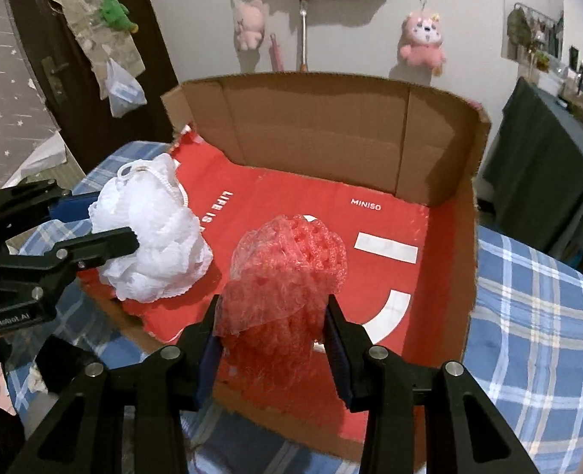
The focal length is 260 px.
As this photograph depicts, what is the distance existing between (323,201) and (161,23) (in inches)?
64.38

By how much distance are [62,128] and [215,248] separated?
1232mm

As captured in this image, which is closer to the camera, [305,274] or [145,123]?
[305,274]

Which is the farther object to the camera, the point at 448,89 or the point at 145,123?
the point at 145,123

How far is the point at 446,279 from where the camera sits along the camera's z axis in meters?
0.195

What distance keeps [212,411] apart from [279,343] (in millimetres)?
144

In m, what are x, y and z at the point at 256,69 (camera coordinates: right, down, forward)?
(-0.162, -0.852, 1.144)

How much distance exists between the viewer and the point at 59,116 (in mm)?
764

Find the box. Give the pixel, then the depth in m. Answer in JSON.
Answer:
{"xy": [445, 270], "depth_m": 0.204}

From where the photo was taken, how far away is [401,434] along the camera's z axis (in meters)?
0.043

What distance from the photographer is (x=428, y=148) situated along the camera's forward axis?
22.5cm

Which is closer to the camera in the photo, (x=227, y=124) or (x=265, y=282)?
(x=265, y=282)

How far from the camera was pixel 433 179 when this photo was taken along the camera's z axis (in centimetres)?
24.7

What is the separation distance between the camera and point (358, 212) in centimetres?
28.4

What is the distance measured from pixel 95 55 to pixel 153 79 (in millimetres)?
441

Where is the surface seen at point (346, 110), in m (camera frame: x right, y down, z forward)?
(0.056, -0.125, 0.237)

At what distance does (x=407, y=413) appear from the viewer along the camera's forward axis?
50 mm

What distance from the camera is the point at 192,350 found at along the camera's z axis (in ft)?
0.249
